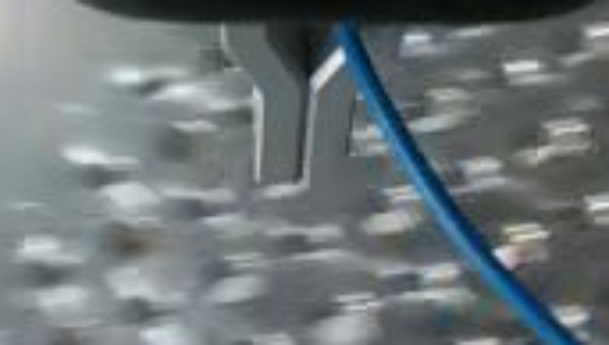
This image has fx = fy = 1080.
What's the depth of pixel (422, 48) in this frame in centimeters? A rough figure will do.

20 centimetres.

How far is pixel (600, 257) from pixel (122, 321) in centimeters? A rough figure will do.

8 centimetres.

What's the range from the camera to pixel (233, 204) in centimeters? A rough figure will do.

19 centimetres.

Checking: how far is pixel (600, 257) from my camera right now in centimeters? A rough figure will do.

18 centimetres.

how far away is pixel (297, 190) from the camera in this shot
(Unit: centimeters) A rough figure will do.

19 centimetres.

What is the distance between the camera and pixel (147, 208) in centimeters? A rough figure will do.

19 centimetres.

